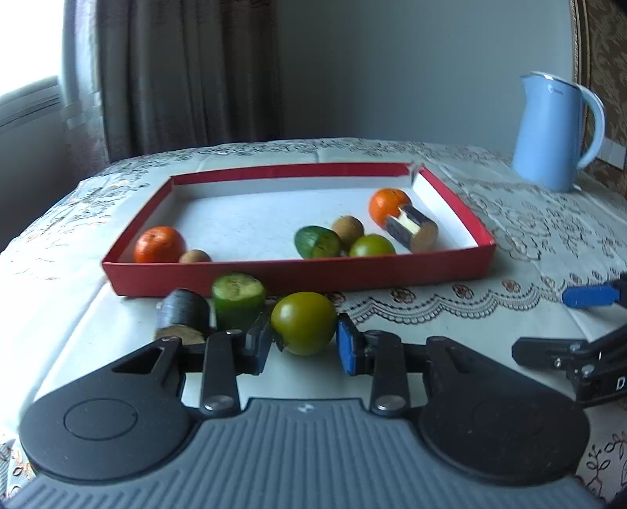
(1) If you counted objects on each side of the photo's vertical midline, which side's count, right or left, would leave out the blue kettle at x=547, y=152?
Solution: left
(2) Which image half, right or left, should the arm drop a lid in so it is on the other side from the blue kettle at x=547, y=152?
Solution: left
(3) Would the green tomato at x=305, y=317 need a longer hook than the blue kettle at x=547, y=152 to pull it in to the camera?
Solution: no
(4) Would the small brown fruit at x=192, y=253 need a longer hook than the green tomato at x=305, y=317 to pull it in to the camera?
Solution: yes
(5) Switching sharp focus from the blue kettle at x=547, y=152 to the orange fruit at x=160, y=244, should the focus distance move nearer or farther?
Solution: nearer
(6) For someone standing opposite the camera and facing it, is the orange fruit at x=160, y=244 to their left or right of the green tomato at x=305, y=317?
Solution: right
